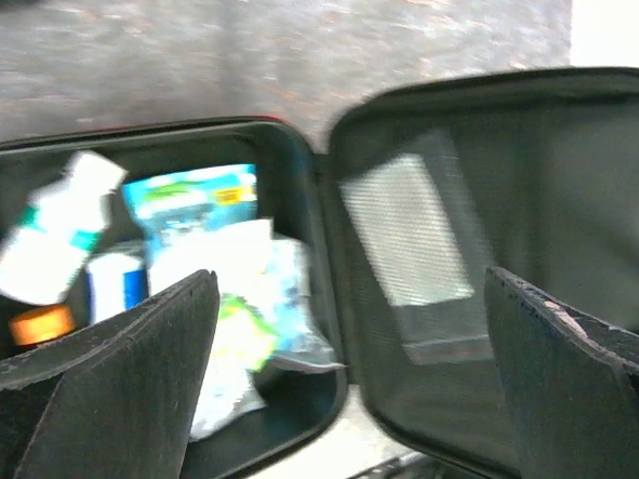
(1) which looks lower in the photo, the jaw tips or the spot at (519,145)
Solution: the jaw tips
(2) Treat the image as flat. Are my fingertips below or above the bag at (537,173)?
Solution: below
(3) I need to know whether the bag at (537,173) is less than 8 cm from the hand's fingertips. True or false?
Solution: false
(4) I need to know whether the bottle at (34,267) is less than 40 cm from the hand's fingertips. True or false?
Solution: true
